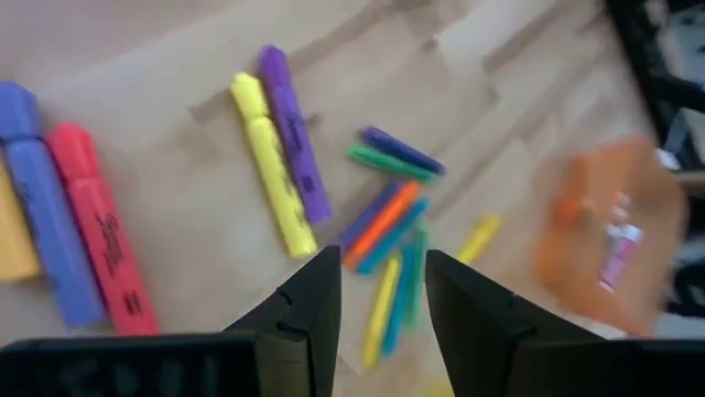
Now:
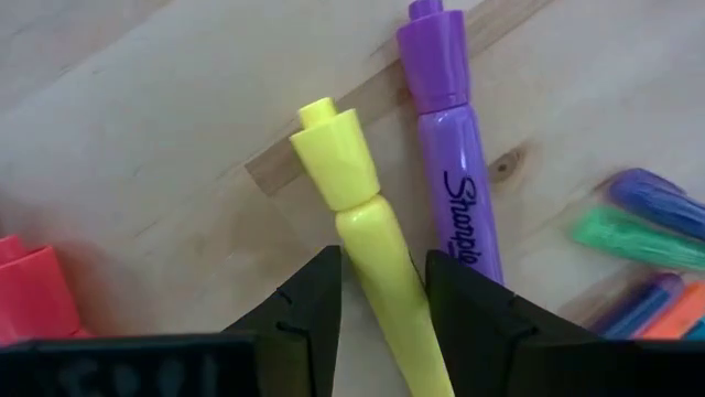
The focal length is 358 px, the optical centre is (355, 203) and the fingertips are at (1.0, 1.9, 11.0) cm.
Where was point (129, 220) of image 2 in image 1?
[131, 130]
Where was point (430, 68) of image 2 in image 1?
[274, 71]
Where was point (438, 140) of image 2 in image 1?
[279, 100]
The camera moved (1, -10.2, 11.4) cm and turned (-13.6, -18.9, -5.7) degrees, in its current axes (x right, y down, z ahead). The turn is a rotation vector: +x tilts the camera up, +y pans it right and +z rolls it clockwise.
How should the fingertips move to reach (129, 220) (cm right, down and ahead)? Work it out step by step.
In image 1: (131, 130)
Lens distortion: small
With the camera's turn undone = (131, 130) rotated by (13.6, 18.9, 5.7) degrees = (272, 36)
Shift in y = 36 − 220 = -184 px
Pixels from centre = 36 − 203 = -167 px
Depth = (focal length × move down − pixels from centre × move ahead) / shift = (358 × (-10.2) − (-167) × 11.4) / (-184) = (-3651.6 − (-1903.8)) / (-184) = -1747.8 / (-184) = 9.5 cm
Right of the camera = (x − centre x) × depth / focal length = (129 − 355) × 9.5 / 358 = -6.0 cm
Down from the camera = (y − centre y) × depth / focal length = (220 − 203) × 9.5 / 358 = 0.5 cm
Offset = (right, down, depth) − fingertips = (-6.0, 0.5, 9.5) − (1.0, 1.9, 11.0) = (-7.0, -1.4, -1.5) cm
Would the fingertips close on that exact spot? no
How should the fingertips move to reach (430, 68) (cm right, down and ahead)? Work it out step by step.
In image 1: (274, 71)
Lens distortion: small
With the camera's turn undone = (274, 71) rotated by (13.6, 18.9, 5.7) degrees = (411, -37)
Shift in y = -37 − 68 = -105 px
Pixels from centre = -37 − 203 = -240 px
Depth = (focal length × move down − pixels from centre × move ahead) / shift = (358 × (-10.2) − (-240) × 11.4) / (-105) = (-3651.6 − (-2736)) / (-105) = -915.6 / (-105) = 8.7 cm
Right of the camera = (x − centre x) × depth / focal length = (430 − 355) × 8.7 / 358 = 1.8 cm
Down from the camera = (y − centre y) × depth / focal length = (68 − 203) × 8.7 / 358 = -3.3 cm
Offset = (right, down, depth) − fingertips = (1.8, -3.3, 8.7) − (1.0, 1.9, 11.0) = (0.8, -5.2, -2.3) cm
Would the fingertips close on that exact spot? no
